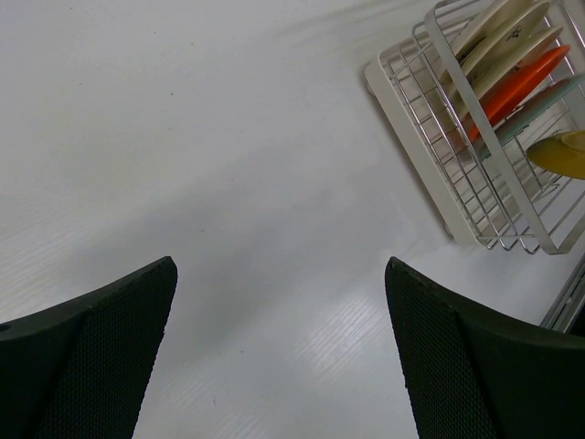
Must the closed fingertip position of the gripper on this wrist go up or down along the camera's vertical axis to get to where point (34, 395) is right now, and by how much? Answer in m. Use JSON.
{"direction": "down", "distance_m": 0.016}

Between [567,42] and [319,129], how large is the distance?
0.50m

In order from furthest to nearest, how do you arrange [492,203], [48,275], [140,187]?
1. [492,203]
2. [140,187]
3. [48,275]

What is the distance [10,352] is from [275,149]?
367 millimetres

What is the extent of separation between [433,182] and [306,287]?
0.22m

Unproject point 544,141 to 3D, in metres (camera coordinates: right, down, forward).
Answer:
(0.300, -0.097, 0.423)

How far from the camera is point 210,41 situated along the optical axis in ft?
1.31

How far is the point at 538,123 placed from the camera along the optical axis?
61.0 centimetres

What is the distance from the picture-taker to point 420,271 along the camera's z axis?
0.48 m

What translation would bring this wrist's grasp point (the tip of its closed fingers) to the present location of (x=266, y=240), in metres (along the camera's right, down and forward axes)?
(-0.022, 0.003, 0.237)

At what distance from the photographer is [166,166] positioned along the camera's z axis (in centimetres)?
35.4

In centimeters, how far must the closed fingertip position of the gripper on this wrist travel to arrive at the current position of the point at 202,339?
22.6

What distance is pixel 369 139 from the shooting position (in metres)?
0.48

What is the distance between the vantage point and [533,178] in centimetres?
56.4

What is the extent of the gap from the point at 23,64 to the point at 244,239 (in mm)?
253

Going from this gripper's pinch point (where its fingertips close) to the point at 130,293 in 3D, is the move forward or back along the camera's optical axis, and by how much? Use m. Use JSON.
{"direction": "back", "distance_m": 0.042}

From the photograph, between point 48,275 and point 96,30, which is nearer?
point 48,275

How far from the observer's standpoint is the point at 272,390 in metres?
0.36

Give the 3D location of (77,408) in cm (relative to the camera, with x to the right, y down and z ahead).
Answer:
(-4.9, 4.2, 8.1)

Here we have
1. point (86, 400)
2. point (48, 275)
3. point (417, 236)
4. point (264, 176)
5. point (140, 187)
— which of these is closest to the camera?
point (86, 400)

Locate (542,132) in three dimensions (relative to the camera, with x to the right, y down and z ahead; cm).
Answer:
(42.7, -15.5, 60.7)

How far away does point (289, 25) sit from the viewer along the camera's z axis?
1.491ft

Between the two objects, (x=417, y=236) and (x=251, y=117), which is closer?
(x=251, y=117)

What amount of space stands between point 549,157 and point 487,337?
44.0cm

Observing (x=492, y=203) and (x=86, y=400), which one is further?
(x=492, y=203)

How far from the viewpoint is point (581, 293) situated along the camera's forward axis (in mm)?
638

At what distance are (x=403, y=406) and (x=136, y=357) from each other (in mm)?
407
